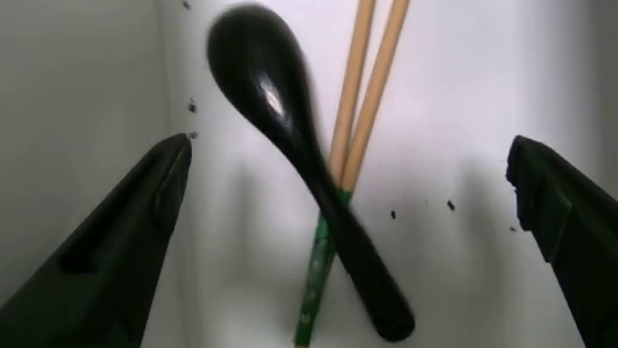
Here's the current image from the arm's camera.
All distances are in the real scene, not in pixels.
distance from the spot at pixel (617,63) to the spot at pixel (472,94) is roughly 6.6 cm
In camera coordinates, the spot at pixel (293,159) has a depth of 17.7 cm.
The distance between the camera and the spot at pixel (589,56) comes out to 17.8 cm.
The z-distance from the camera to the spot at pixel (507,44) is 17.9 cm.
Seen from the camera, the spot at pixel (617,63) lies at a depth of 17.7 cm.
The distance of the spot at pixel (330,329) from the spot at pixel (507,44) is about 15.1 cm.
